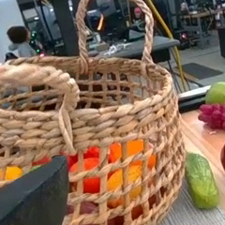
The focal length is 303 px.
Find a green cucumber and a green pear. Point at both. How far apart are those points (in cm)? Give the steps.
Green cucumber: at (201, 178), depth ≈ 40.8 cm
Green pear: at (222, 93), depth ≈ 66.4 cm
Difference in the image plane ≈ 16.6 cm
Depth difference = 66.4 − 40.8 = 25.6 cm
Total distance = √(difference in the image plane² + depth difference²) = √(16.6² + 25.6²) = 30.5 cm
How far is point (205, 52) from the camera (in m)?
5.67
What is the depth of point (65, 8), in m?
0.68
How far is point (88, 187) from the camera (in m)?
0.26
